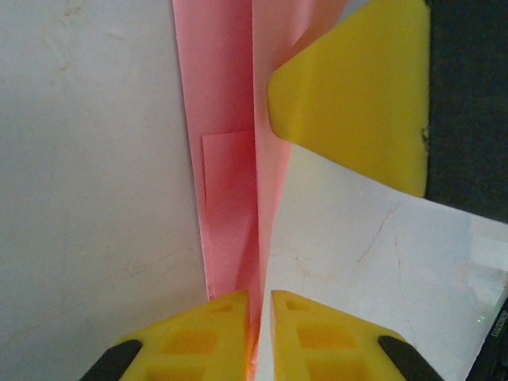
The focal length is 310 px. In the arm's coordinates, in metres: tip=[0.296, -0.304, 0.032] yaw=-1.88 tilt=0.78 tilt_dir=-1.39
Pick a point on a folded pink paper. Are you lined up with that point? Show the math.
Folded pink paper: pixel (226, 159)
Spot straight below the gripper: (237, 294)
Error right in the picture ~ -0.005 m
Error up in the picture ~ 0.044 m
Picture right, in the arm's axes = (cos(yaw), sin(yaw)) = (cos(-1.88), sin(-1.88)) = (-0.304, -0.953)
Picture up, in the arm's axes = (-sin(yaw), cos(yaw)) = (0.953, -0.304)
Move = error right * picture right + error up * picture up = -0.005 * (-0.304, -0.953) + 0.044 * (0.953, -0.304) = (0.043, -0.009) m
Goal = tip + move = (0.296, -0.304) + (0.043, -0.009) = (0.339, -0.313) m
Length of the move = sqrt(0.043**2 + (-0.009)**2) = 0.044 m
Lined up (within 0.02 m)? 0.044 >= 0.02, so no
